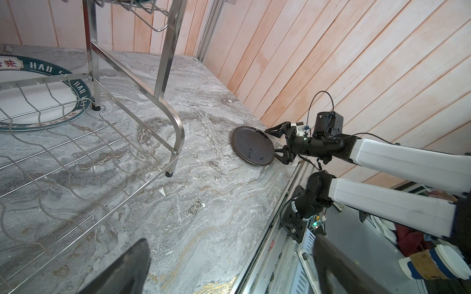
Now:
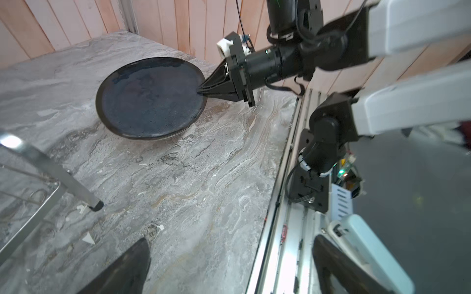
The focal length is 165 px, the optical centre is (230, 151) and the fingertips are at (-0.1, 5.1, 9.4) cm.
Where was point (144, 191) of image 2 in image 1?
[196, 178]
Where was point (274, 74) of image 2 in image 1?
[303, 150]
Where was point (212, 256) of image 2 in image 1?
[229, 236]
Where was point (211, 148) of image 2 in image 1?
[239, 170]
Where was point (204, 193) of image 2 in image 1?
[231, 196]
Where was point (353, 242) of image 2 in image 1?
[312, 264]
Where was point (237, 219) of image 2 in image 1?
[247, 222]
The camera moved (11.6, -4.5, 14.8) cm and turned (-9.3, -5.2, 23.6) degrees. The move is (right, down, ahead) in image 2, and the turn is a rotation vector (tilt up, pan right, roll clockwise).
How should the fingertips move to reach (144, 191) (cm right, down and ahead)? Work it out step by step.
Match in image 1: (196, 178)
Lens distortion: small
Without the rotation = (196, 178) rotated by (9.3, 5.2, -23.6) degrees = (219, 160)
Parallax in x = 219 − 144 = 75 px
Pixels from centre = 219 − 230 = -11 px
Depth = (focal length × move right − pixels from centre × move ahead) / parallax = (165 × 11.6 − (-11) × 14.8) / 75 = (1914 − (-162.8)) / 75 = 2076.8 / 75 = 27.7 cm
Right of the camera ≈ -14.6 cm
Down from the camera ≈ 6.3 cm
Offset = (right, down, depth) − fingertips = (-14.6, 6.3, 27.7) − (-0.1, 5.1, 9.4) = (-14.5, 1.2, 18.3) cm
Would closing now pinch that exact spot? no
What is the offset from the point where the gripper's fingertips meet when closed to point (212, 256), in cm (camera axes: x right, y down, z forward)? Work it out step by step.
Match in image 1: (229, 236)
Lens distortion: small
Without the rotation = (229, 236) rotated by (9.3, 5.2, -23.6) degrees = (270, 197)
Parallax in y = 197 − 256 = -59 px
Pixels from centre = 197 − 151 = 46 px
Depth = (focal length × move down − pixels from centre × move ahead) / parallax = (165 × (-4.5) − 46 × 14.8) / (-59) = (-742.5 − 680.8) / (-59) = -1423.3 / (-59) = 24.1 cm
Right of the camera ≈ -2.6 cm
Down from the camera ≈ 14.3 cm
Offset = (right, down, depth) − fingertips = (-2.6, 14.3, 24.1) − (-0.1, 5.1, 9.4) = (-2.5, 9.2, 14.7) cm
Would closing now pinch that exact spot? no
